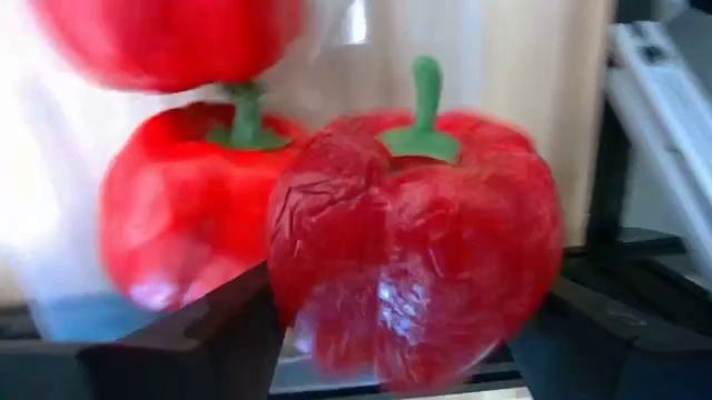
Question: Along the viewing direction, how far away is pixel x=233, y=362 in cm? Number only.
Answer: 6.5

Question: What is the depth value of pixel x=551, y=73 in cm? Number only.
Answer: 17.4

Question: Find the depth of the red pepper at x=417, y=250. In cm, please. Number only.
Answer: 6.3

